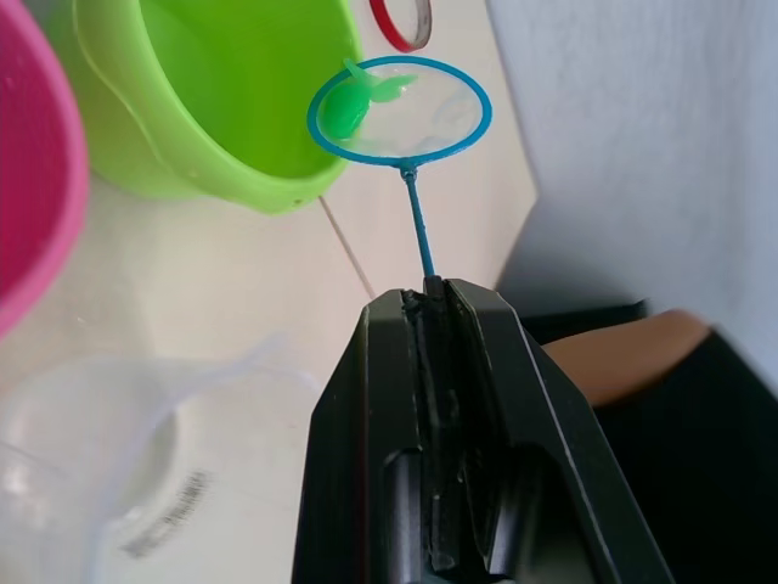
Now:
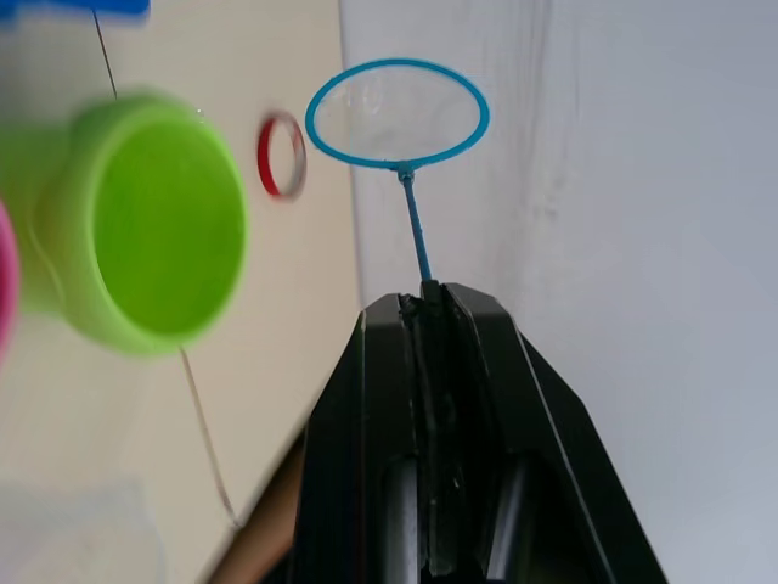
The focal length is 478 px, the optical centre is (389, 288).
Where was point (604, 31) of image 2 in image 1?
out of view
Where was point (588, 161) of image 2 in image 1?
out of view
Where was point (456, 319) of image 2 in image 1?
on the gripper
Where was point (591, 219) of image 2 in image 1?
out of view
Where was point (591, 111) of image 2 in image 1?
out of view
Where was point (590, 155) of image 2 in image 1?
out of view
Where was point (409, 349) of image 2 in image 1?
on the gripper
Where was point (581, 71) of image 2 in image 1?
out of view
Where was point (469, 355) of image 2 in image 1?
on the gripper
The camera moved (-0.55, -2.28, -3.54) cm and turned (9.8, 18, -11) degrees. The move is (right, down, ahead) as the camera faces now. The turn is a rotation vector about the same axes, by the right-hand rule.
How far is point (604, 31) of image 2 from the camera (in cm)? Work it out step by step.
In image 1: out of view, so can't triangulate
Depth by eye ≈ 53.0 cm
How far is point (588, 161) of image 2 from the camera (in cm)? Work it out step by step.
In image 1: out of view, so can't triangulate
Depth by eye ≈ 60.2 cm
